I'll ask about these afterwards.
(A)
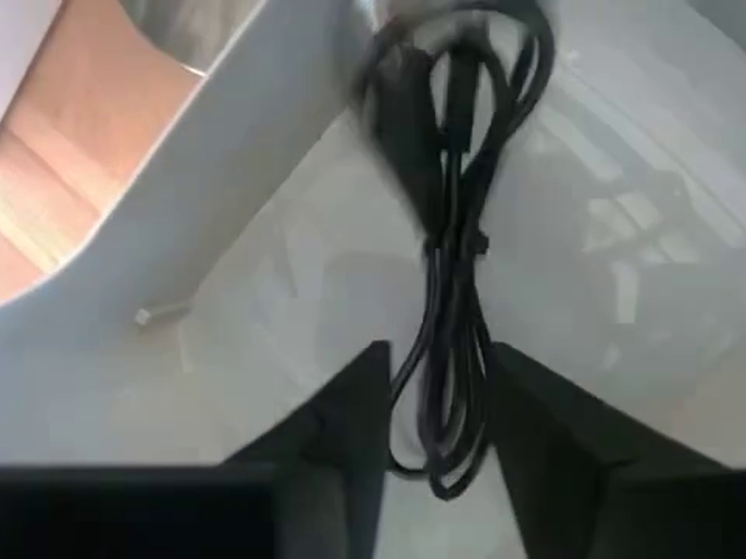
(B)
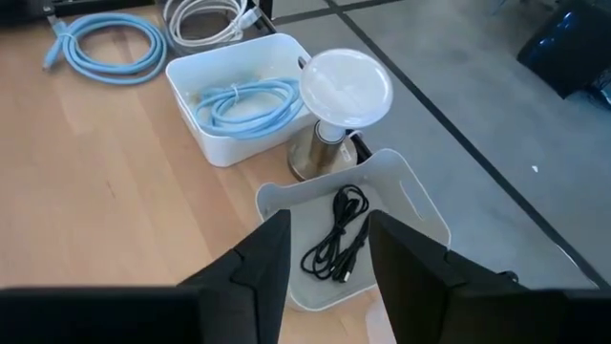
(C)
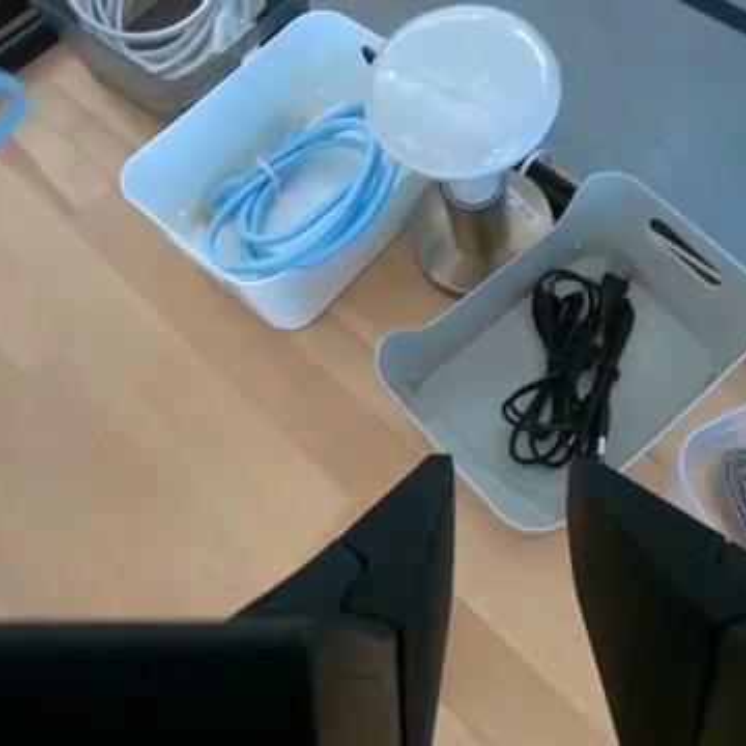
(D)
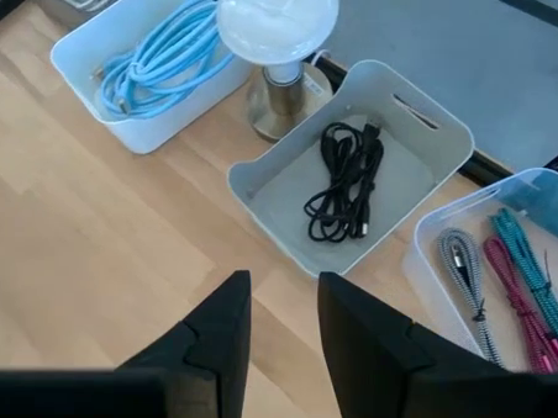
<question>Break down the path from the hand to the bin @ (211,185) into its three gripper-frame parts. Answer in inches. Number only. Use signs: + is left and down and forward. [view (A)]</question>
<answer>(2.2, -1.3, 1.1)</answer>
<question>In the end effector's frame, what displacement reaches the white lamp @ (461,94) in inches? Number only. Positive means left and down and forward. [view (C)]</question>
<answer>(0.3, -2.6, 9.8)</answer>
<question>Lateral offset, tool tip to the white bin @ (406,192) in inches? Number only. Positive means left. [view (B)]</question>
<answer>-4.6</answer>
